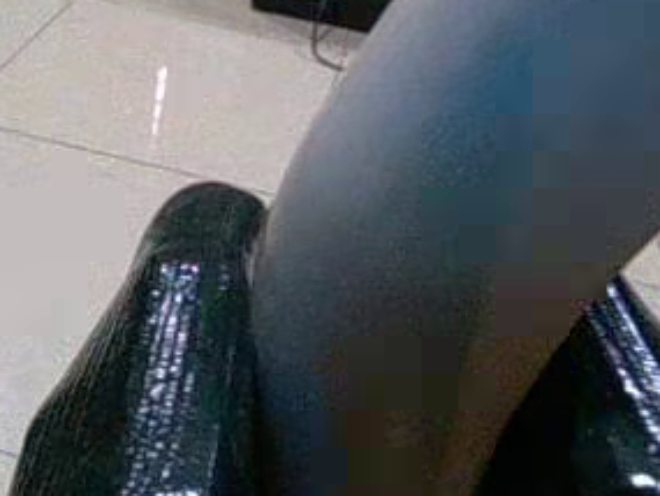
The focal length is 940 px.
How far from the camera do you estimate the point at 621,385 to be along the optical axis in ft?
0.203

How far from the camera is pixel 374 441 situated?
0.067 m

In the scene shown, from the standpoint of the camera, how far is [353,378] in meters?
0.065

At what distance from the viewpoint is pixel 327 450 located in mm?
69

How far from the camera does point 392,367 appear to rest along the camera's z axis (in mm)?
64

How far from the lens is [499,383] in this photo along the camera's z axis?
6.4cm

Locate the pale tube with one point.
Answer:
(621, 35)

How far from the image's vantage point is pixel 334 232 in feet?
0.203
